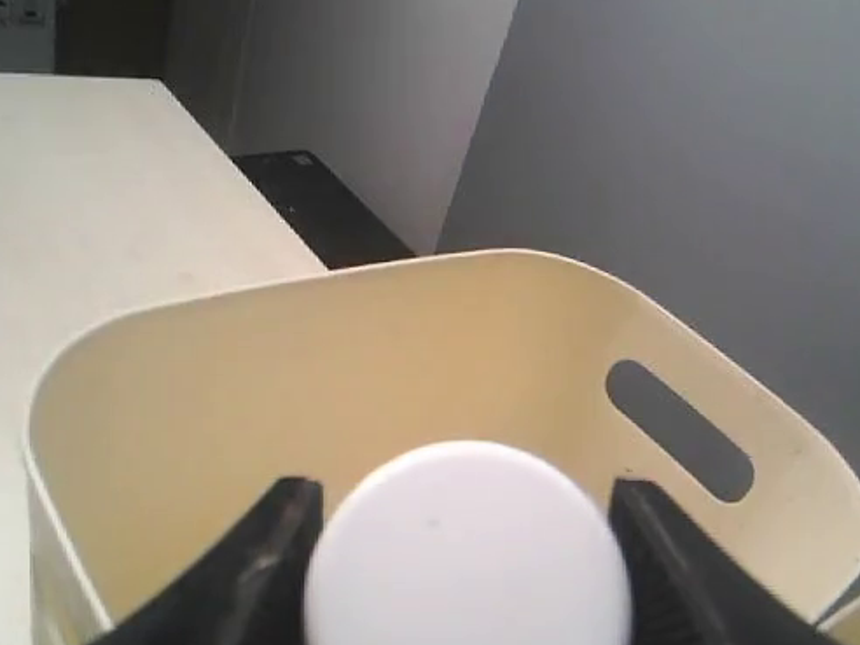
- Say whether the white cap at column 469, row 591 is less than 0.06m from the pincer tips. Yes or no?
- yes
